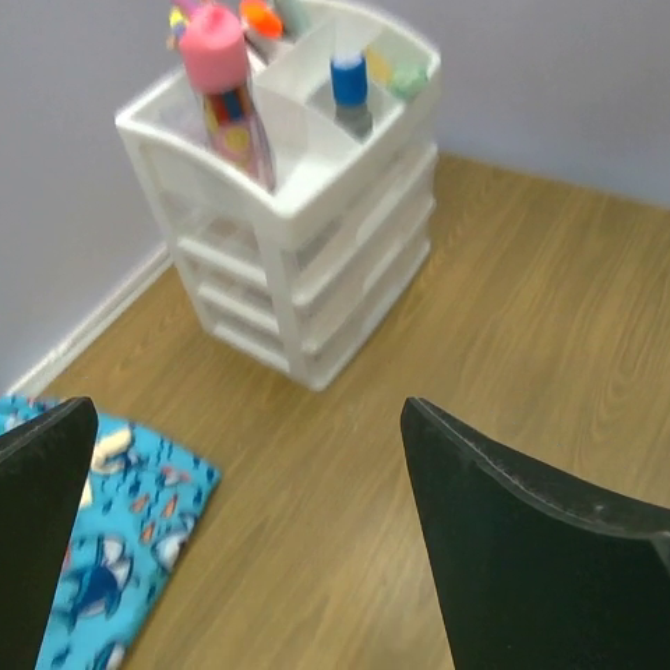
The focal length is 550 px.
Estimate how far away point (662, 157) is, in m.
0.62
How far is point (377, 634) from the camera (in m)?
0.42
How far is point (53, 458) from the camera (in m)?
0.12
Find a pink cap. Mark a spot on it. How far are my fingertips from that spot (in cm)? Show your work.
Where the fingertips would meet: at (246, 410), depth ≈ 14.9 cm
Pink cap: at (212, 42), depth ≈ 33.6 cm
Ahead = object depth − fingertip depth = 33.6 − 14.9 = 18.7 cm
Right of the fingertips ≈ -2.9 cm
Down from the fingertips ≈ -20.4 cm
Distance = √(ahead² + right² + down²) = √(18.7² + (-2.9)² + (-20.4)²) = 27.8 cm
